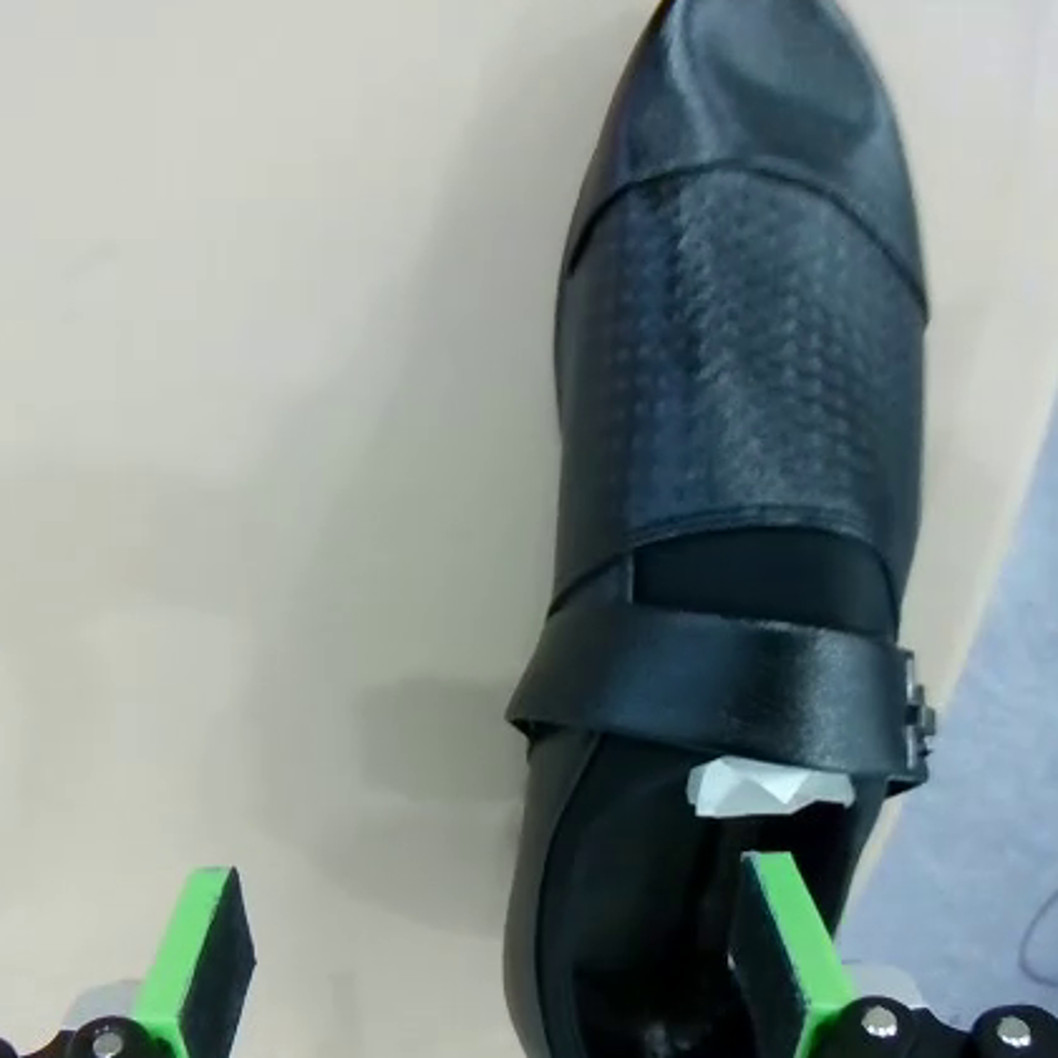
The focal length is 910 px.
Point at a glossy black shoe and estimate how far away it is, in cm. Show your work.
Location: (744, 293)
Endpoints: (556, 579), (904, 583)
Span in pixels = √((904 − 556)² + (583 − 579)²) = 348 px
Actual span ≈ 6.7 cm
Distance from the camera = focal length × actual span ÷ span in pixels = 910 × 6.7 ÷ 348 = 17.5 cm
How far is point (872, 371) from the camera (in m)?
0.16
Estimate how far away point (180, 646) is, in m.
0.24
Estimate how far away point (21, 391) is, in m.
0.22
